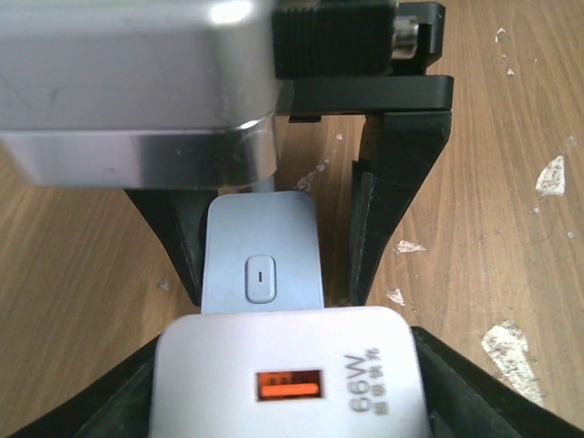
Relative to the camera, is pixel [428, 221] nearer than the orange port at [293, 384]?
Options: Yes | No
No

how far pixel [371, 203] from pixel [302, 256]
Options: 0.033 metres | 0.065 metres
0.033 metres

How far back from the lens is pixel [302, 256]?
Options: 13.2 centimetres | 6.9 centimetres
13.2 centimetres

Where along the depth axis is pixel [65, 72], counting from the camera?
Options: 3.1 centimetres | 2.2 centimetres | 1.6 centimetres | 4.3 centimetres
4.3 centimetres

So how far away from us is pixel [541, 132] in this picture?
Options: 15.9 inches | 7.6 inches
7.6 inches

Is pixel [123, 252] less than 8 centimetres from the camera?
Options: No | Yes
No

